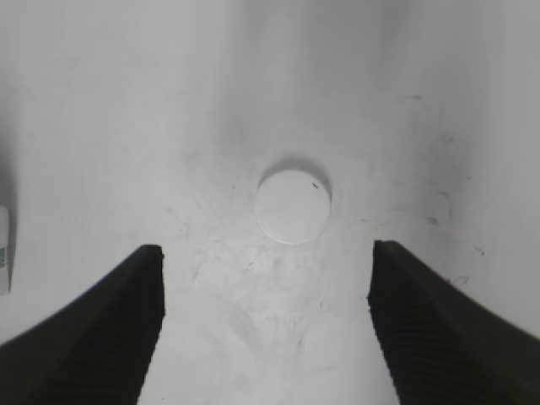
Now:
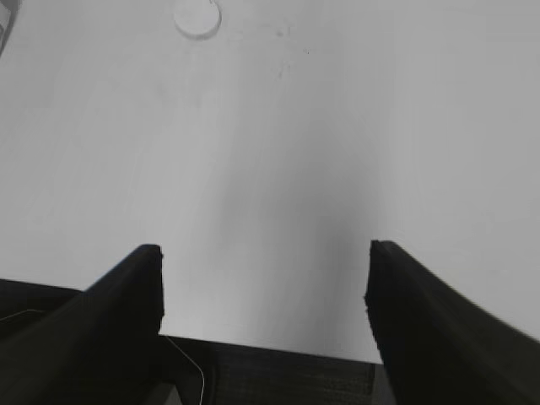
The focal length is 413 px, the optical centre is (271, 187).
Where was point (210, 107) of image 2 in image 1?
[319, 357]
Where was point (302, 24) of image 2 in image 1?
[473, 211]
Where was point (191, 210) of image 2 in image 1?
out of view
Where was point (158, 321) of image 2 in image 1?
on the gripper
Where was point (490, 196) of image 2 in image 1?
out of view
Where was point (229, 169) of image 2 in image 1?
out of view
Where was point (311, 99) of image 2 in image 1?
hidden
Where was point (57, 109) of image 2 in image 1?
hidden
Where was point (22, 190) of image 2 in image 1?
out of view
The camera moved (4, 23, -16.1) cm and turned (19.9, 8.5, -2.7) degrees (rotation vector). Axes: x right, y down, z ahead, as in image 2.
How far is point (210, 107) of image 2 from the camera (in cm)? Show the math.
Match in image 1: (319, 357)
Lens distortion: small
Corrected for the turn = (319, 357) rotated by (-19.9, -8.5, 2.7) degrees = (247, 562)
Shift in y = 562 - 107 = 455 px
Pixels from centre = 562 - 187 = 375 px
Depth = (focal length · move down - pixels from centre · move ahead) / shift = (413 · 23 - 375 · (-16.1)) / 455 = (9499 - (-6037.5)) / 455 = 15536.5 / 455 = 34.1 cm
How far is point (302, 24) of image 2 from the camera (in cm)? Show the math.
Match in image 1: (473, 211)
Lens distortion: small
Corrected for the turn = (473, 211) rotated by (-19.9, -8.5, 2.7) degrees = (410, 367)
Shift in y = 367 - 24 = 343 px
Pixels from centre = 367 - 187 = 180 px
Depth = (focal length · move down - pixels from centre · move ahead) / shift = (413 · 23 - 180 · (-16.1)) / 343 = (9499 - (-2898)) / 343 = 12397 / 343 = 36.1 cm
